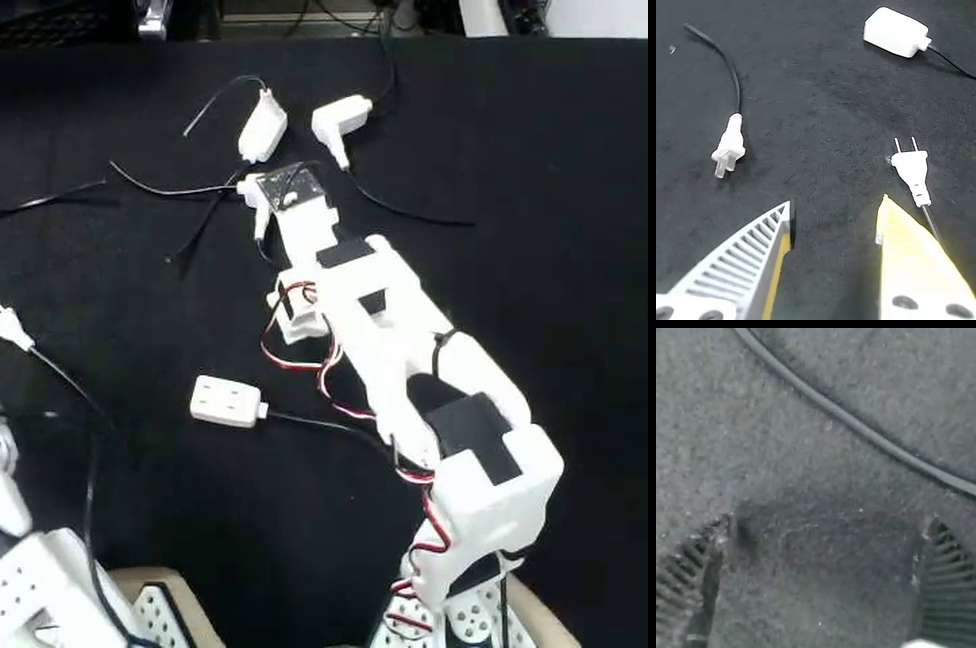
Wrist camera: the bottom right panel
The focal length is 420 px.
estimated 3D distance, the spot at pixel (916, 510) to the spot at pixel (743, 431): 2.2in
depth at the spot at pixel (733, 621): 5.3in
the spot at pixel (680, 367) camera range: 4.5in
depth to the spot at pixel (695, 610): 3.5in
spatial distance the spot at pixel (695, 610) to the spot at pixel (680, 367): 2.6in
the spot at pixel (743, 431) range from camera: 4.7in
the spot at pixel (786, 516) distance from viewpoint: 5.0in
